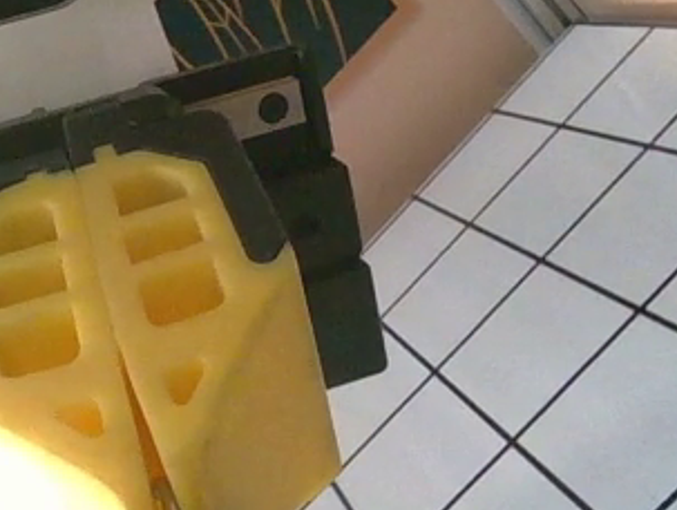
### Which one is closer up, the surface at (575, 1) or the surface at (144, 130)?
surface at (144, 130)

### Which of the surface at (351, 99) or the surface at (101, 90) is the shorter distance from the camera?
surface at (101, 90)

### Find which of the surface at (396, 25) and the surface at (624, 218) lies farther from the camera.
surface at (396, 25)

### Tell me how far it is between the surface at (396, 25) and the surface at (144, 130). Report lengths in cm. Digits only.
69.9

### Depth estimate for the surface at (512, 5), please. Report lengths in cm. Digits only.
82.3

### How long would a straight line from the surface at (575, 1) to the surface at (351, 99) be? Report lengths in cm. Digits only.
21.1

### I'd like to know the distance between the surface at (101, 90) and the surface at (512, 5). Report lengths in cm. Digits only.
71.9

